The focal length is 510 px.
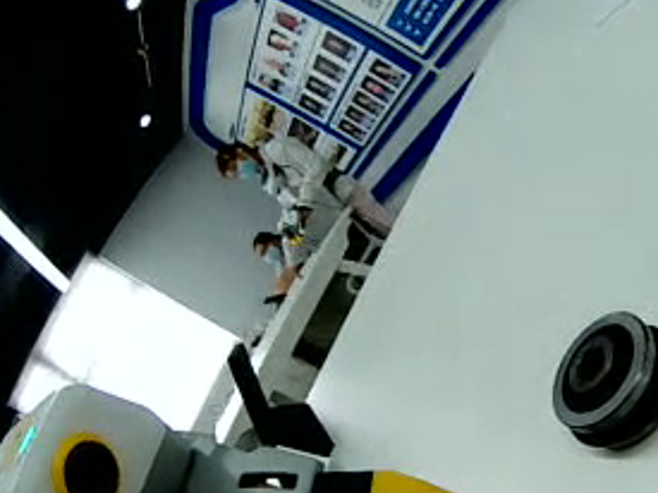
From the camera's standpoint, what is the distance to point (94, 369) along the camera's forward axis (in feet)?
12.467

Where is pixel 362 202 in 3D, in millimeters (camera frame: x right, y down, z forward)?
(157, -213, 2429)

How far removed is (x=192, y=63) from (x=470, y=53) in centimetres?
212.2

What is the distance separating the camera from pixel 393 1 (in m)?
2.470

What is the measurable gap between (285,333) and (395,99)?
178.0cm

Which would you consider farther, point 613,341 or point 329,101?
point 329,101

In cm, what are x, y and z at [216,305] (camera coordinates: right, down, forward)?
(-95.4, 47.2, 419.5)

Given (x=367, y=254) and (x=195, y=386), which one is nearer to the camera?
(x=367, y=254)

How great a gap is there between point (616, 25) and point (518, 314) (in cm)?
28.8

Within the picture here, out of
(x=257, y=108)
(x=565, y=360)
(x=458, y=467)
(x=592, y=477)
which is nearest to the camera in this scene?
(x=592, y=477)

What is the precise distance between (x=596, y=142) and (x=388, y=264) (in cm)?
40.2

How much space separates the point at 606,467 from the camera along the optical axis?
5.07 inches

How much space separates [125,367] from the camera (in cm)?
385.7

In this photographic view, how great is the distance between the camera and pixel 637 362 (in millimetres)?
121

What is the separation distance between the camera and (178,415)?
3.811m

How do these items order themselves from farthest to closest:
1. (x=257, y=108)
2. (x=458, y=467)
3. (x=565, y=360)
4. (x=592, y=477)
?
(x=257, y=108)
(x=458, y=467)
(x=565, y=360)
(x=592, y=477)

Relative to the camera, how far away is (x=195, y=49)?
136.60 inches

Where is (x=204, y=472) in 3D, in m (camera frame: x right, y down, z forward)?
(-0.049, 0.082, 0.171)

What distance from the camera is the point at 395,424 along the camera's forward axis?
0.322 metres

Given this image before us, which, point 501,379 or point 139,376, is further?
point 139,376

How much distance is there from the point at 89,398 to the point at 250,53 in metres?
3.467

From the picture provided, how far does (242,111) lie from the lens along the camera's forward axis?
389.8 centimetres

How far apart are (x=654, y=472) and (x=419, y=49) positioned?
2.854m
